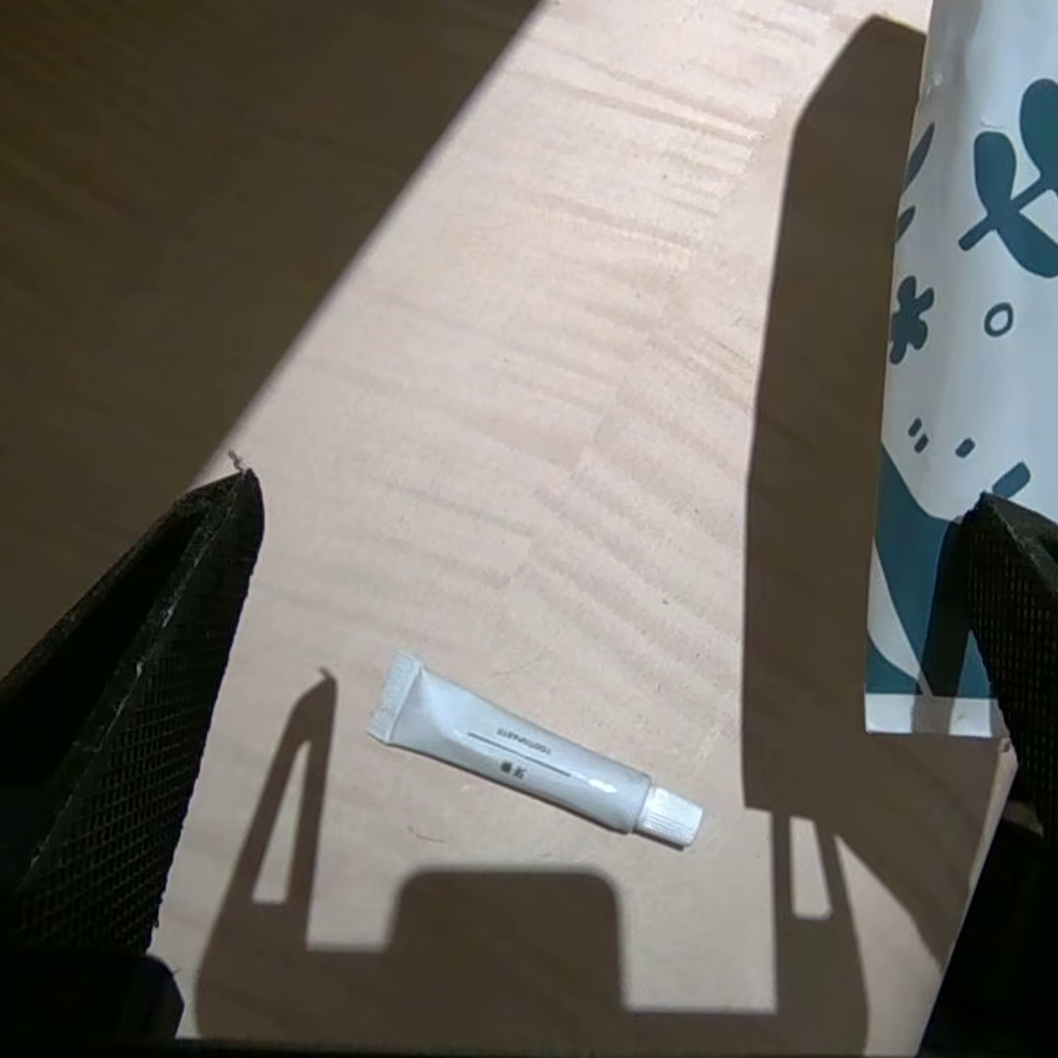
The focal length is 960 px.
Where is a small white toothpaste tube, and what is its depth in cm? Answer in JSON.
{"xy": [535, 754], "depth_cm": 20.2}
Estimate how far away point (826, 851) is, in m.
0.21
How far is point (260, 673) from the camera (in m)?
0.21
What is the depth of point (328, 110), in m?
0.27
